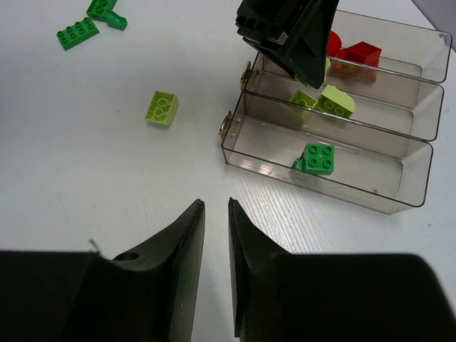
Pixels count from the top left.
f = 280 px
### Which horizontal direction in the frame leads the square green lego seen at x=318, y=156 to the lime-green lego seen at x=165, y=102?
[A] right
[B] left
[B]

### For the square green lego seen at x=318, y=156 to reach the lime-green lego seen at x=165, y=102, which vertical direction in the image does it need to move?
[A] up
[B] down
[A]

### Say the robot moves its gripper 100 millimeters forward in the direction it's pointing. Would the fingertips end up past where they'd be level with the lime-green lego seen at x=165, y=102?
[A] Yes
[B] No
[B]

